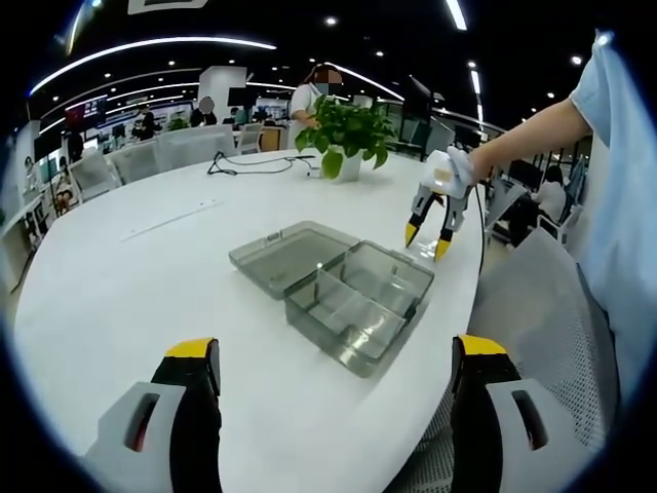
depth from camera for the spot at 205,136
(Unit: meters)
0.915 m
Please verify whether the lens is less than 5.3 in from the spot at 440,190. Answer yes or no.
No
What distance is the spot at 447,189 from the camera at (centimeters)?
27.1 cm
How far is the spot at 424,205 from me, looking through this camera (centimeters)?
35.7 cm
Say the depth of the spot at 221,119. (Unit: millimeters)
3883 mm
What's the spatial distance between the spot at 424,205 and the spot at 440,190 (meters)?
0.081 m
